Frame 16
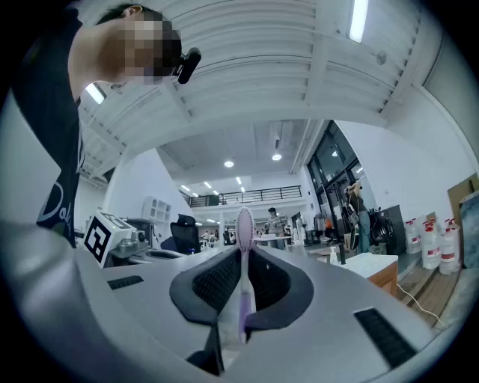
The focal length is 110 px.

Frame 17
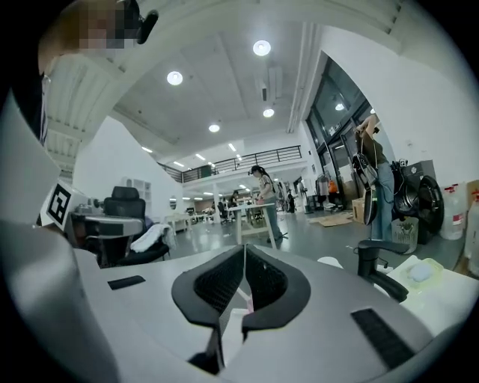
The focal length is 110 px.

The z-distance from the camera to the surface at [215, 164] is 6.7 meters.
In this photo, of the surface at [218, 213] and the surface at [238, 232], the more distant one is the surface at [218, 213].
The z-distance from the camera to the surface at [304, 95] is 3.5 meters.
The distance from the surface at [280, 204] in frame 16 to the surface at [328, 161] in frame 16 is 3.6 meters.
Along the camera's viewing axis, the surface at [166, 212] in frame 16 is 3.4 meters out.
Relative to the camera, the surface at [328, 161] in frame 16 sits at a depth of 4.3 meters.
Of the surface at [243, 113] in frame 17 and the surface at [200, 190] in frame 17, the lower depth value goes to the surface at [243, 113] in frame 17.
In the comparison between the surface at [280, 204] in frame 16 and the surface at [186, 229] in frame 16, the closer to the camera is the surface at [186, 229] in frame 16.
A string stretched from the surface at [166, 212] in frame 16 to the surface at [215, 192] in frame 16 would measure 4.4 meters.
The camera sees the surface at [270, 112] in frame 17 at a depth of 4.6 meters.
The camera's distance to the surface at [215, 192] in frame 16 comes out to 7.7 meters.
